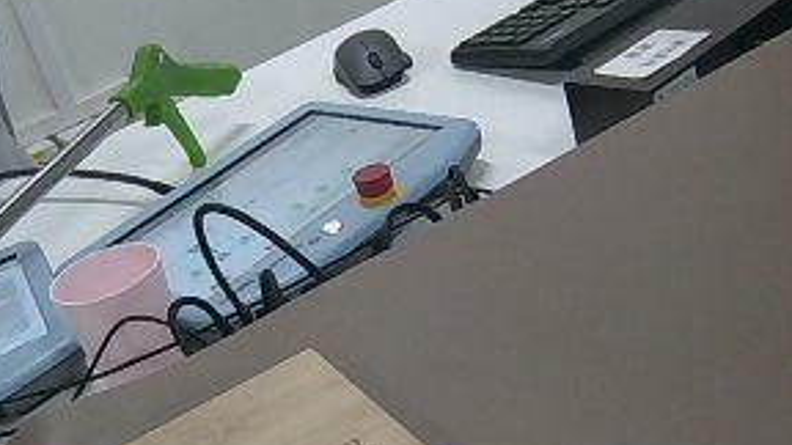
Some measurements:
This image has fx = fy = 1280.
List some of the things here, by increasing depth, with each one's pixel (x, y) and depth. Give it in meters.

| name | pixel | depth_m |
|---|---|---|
| pink cup | [116, 300] | 0.810 |
| red emergency stop button | [375, 185] | 0.929 |
| green trigger clamp | [155, 83] | 1.113 |
| black computer mouse | [372, 61] | 1.223 |

